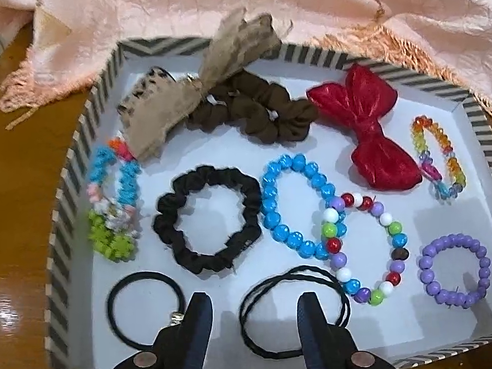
Quick check: width of the dark scrunchie at column 231, row 178?
=> 57 millimeters
Work out how far the red bow at column 357, row 104 is from the camera's viewpoint.
=> 210 millimeters
